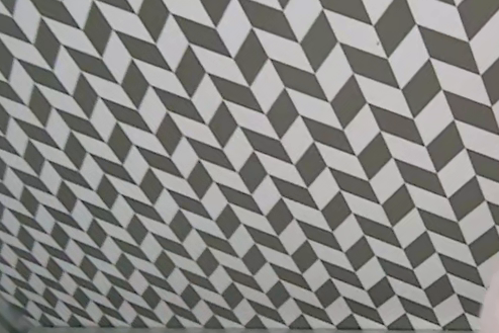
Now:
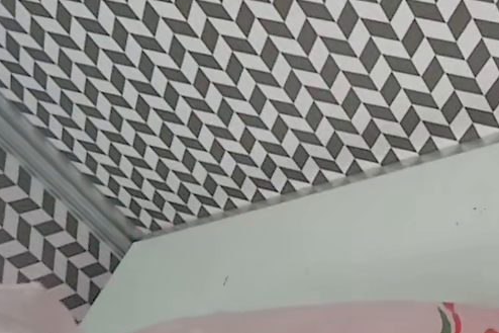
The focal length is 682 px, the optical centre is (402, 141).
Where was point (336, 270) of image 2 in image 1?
out of view
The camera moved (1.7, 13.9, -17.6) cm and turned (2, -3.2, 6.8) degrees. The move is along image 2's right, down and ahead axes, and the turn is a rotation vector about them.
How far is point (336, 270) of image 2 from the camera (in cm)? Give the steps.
Same point in image 1: out of view, so can't triangulate
Depth by eye: about 59.5 cm
